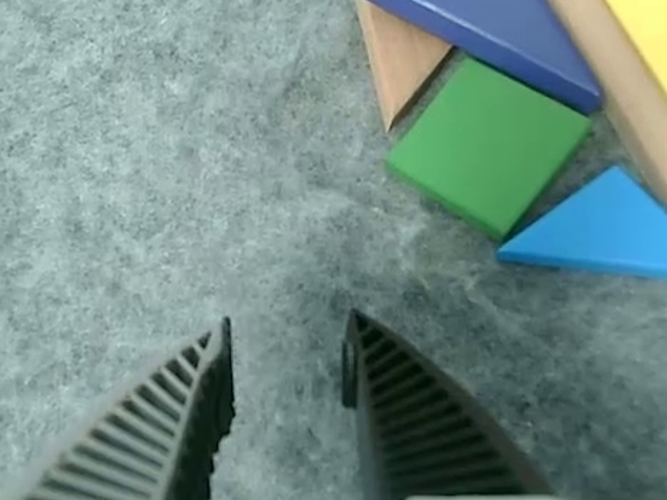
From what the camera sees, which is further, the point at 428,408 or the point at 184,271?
the point at 184,271

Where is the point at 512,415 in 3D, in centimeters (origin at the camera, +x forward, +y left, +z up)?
(14.4, -3.8, -3.5)

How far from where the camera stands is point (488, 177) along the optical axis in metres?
0.149

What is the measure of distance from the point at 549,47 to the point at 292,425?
0.108 metres

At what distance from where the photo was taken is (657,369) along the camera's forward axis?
0.140 metres

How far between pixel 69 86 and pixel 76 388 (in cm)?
8.5

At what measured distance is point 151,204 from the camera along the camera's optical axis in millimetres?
168

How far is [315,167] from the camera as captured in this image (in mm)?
166

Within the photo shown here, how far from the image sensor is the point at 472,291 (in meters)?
0.150

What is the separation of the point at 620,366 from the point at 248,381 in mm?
81

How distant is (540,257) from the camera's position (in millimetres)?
142

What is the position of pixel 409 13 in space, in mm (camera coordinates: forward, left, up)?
(161, -19, 59)

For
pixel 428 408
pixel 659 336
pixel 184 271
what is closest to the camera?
pixel 428 408

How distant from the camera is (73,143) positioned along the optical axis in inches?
6.91

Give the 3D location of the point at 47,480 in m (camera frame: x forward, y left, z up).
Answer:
(0.083, 0.037, -0.030)

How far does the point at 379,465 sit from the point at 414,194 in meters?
0.082

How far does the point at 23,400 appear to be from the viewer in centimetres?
16.2

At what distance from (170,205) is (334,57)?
6.0 cm

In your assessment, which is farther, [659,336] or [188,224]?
[188,224]

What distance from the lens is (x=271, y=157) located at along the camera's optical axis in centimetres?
16.8

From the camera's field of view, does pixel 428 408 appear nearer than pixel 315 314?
Yes

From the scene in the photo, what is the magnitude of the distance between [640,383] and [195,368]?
91mm

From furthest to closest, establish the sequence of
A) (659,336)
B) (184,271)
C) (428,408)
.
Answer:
(184,271)
(659,336)
(428,408)
